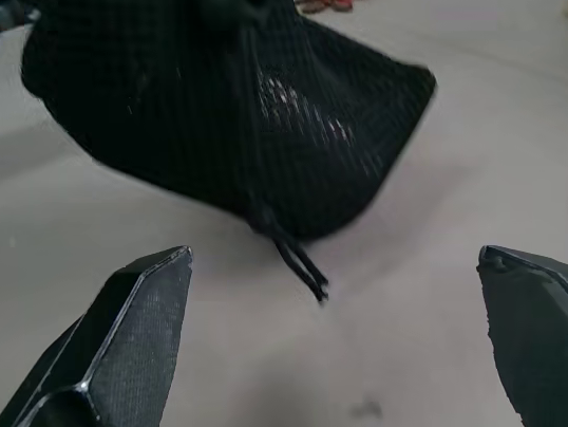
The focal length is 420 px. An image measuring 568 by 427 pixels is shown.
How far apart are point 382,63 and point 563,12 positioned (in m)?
0.248

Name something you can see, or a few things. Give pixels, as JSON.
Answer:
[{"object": "mesh", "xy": [297, 104]}]

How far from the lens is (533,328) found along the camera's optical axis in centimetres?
7.5

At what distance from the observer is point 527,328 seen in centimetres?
7.7

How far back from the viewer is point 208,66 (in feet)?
0.386

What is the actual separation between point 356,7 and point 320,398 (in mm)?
412

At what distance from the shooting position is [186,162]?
0.409ft

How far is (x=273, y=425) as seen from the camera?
10.5 cm

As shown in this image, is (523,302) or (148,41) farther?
(148,41)

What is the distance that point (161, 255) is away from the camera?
0.091 metres

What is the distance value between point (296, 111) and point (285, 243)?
43 mm

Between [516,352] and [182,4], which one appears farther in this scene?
[182,4]

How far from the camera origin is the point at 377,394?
0.108m

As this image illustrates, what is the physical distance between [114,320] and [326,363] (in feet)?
0.229

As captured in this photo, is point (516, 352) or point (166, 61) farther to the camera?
point (166, 61)

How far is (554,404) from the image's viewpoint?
7.0cm

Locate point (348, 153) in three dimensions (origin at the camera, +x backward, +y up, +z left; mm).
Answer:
(-143, 20, -22)

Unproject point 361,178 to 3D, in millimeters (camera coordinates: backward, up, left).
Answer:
(-145, 12, -27)
